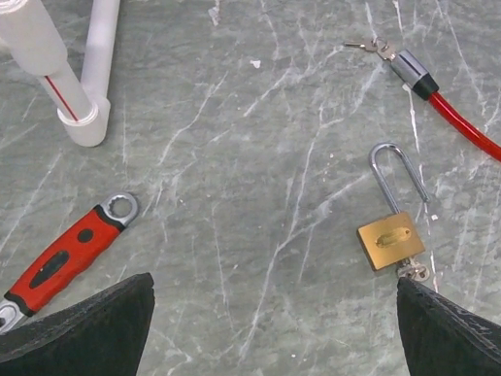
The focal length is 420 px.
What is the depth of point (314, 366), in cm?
38.5
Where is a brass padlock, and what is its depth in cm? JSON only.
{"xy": [390, 240], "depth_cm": 41.4}
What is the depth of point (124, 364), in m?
0.124
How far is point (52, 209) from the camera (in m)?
0.387
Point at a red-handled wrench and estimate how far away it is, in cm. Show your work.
Location: (64, 259)
Endpoints: (26, 269), (51, 298)
Size in the image = √((51 - 26)² + (298 - 269)²) = 38 px
Real size ≈ 3.2 cm
Depth = focal length · real size / size in the image = 420 · 3.2 / 38 = 35.4 cm
